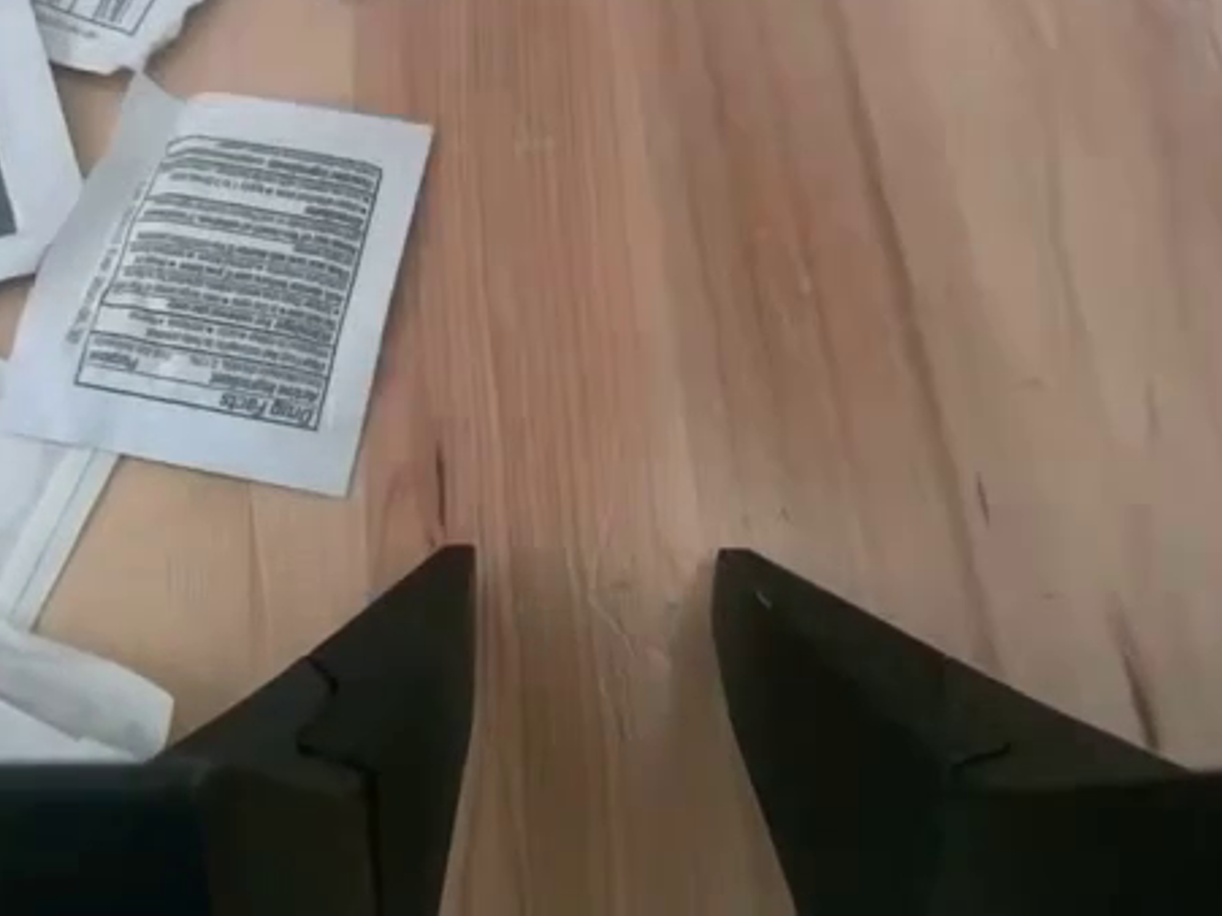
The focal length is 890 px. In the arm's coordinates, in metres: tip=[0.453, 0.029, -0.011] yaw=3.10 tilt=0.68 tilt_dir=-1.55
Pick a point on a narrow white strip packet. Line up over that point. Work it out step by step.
Narrow white strip packet: pixel (201, 323)
Spot straight below the gripper: (619, 577)
Error right in the image ~ -0.055 m
Error up in the image ~ 0.034 m
Image right, in the arm's axes = (cos(yaw), sin(yaw)) = (cos(3.10), sin(3.10)) = (-0.999, 0.042)
Image up, in the arm's axes = (-sin(yaw), cos(yaw)) = (-0.042, -0.999)
Move = error right * image right + error up * image up = -0.055 * (-0.999, 0.042) + 0.034 * (-0.042, -0.999) = (0.054, -0.036) m
New position = tip + move = (0.453, 0.029) + (0.054, -0.036) = (0.507, -0.007) m
Length of the move = sqrt(0.054**2 + (-0.036)**2) = 0.065 m
Lined up already (within 0.02 m)? 0.065 >= 0.02, so no
